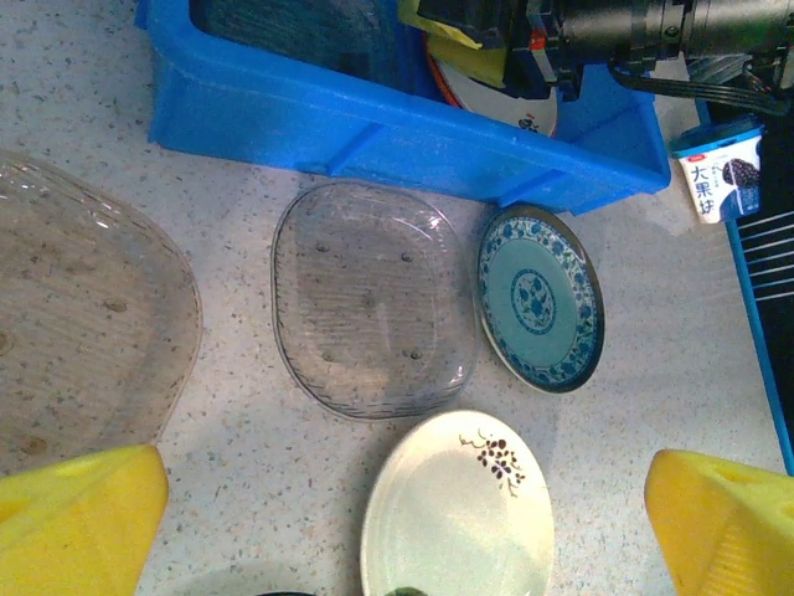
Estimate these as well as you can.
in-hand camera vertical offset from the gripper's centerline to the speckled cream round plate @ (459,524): down by 19.3 centimeters
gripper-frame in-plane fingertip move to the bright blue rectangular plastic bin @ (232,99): left by 7.6 centimeters, up by 5.4 centimeters
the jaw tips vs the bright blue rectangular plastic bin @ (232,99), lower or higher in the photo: lower
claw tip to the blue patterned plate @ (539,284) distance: 32.9 centimeters
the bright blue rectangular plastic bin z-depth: 20.9 centimeters
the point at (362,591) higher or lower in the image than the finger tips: lower
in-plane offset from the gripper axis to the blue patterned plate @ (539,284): right by 11.0 centimeters, down by 9.9 centimeters
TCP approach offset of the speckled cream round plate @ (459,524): 13.9 centimeters
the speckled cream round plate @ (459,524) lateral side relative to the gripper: right
